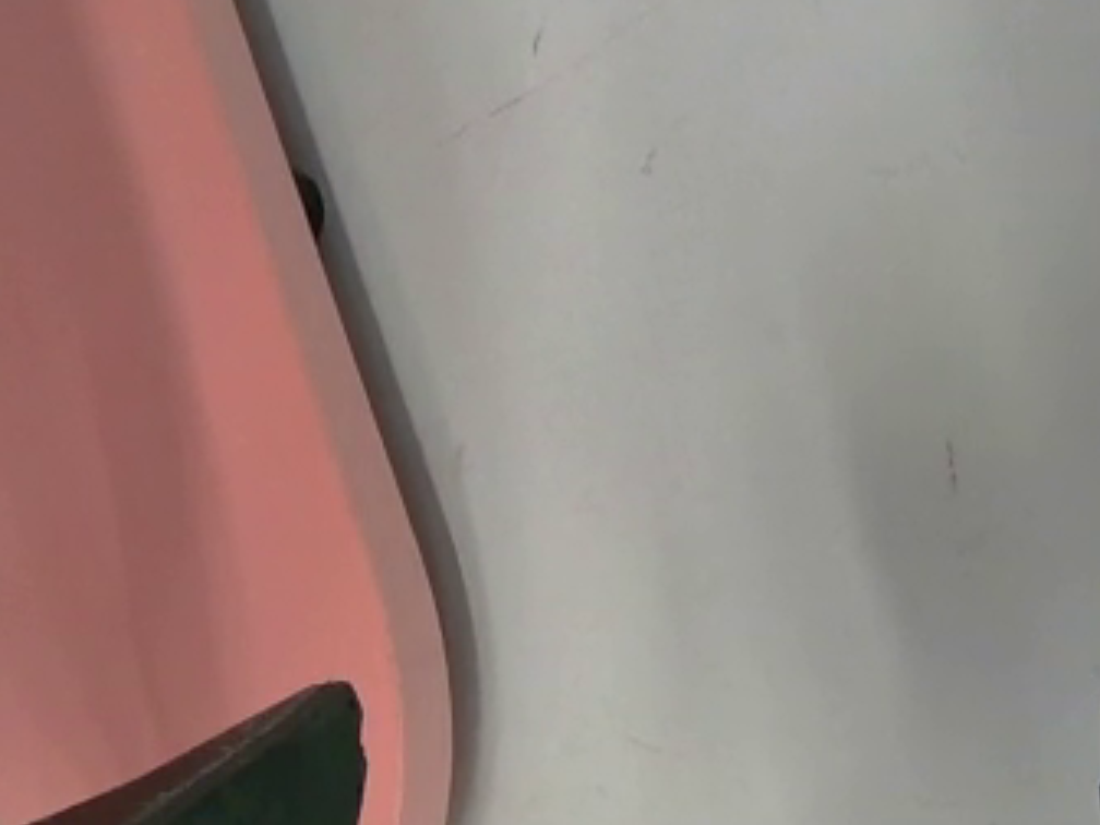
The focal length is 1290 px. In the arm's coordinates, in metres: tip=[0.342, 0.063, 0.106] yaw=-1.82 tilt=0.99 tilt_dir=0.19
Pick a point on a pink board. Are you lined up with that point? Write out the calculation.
Pink board: at (145, 476)
Where the gripper would land if lowered straight down: (1012, 646)
Offset right in the picture ≈ -0.207 m
Offset up in the picture ≈ 0.035 m
Picture right, in the arm's axes = (cos(yaw), sin(yaw)) = (cos(-1.82), sin(-1.82)) = (-0.247, -0.969)
Picture up, in the arm's axes = (-sin(yaw), cos(yaw)) = (0.969, -0.247)
Move = offset right × picture right + offset up × picture up = -0.207 × (-0.247, -0.969) + 0.035 × (0.969, -0.247) = (0.085, 0.192) m
Target = tip + move = (0.342, 0.063) + (0.085, 0.192) = (0.427, 0.255) m
Length of the move = √(0.085² + 0.192²) = 0.210 m
Lined up (within 0.02 m)? 0.210 ≥ 0.02, so no
